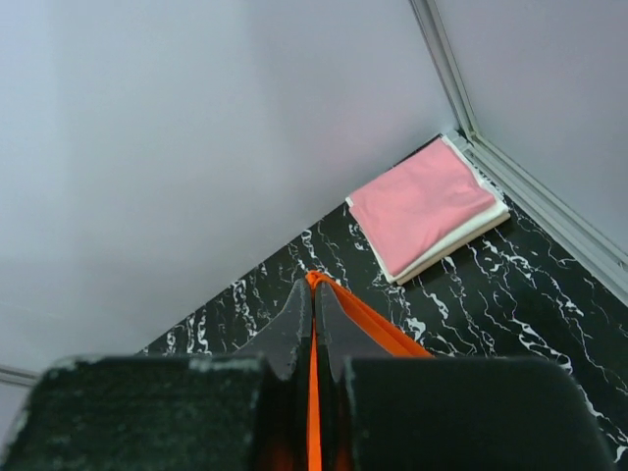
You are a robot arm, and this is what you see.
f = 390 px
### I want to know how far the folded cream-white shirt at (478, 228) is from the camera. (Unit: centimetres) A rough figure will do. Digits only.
64

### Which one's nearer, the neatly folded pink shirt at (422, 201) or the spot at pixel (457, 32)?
spot at pixel (457, 32)

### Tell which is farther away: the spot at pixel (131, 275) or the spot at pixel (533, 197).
spot at pixel (131, 275)

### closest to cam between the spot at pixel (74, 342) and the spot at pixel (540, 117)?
spot at pixel (540, 117)

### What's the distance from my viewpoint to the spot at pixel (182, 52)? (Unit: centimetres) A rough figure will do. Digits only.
57

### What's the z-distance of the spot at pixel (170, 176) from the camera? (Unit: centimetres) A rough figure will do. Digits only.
71

